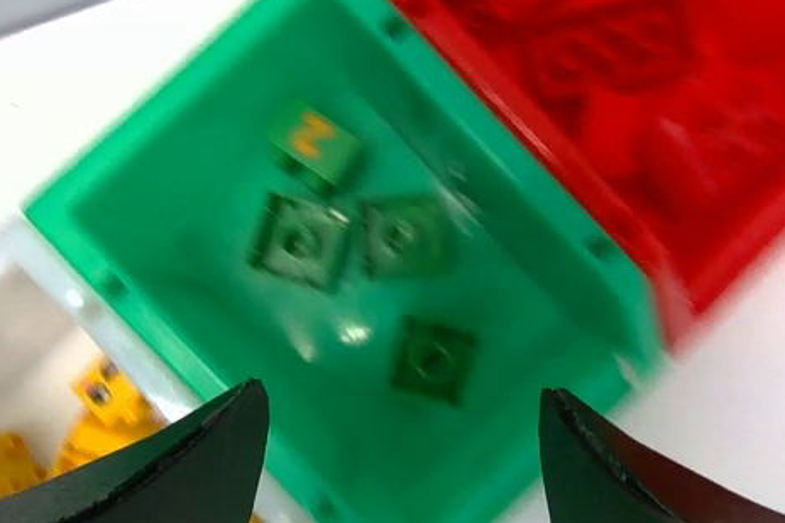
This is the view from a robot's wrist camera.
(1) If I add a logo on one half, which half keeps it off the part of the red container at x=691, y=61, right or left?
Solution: left
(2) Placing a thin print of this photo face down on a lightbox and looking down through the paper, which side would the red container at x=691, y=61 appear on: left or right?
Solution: left
